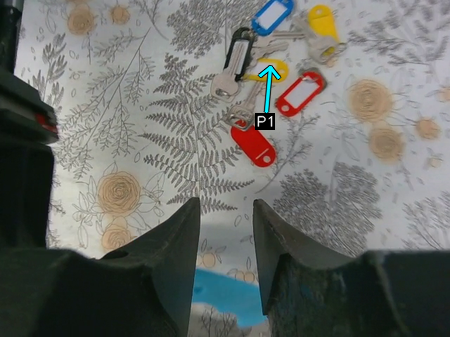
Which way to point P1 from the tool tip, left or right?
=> The lateral correction needed for point P1 is to the right.
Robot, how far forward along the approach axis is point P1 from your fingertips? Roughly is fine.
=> For the fingertips to be even with point P1, the arm must advance 151 millimeters.
